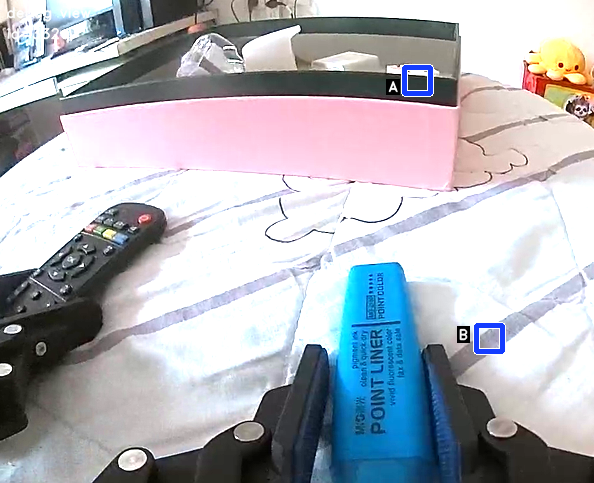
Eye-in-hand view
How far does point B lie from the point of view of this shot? 11 cm.
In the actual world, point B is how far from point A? 11 cm.
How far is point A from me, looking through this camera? 16 cm.
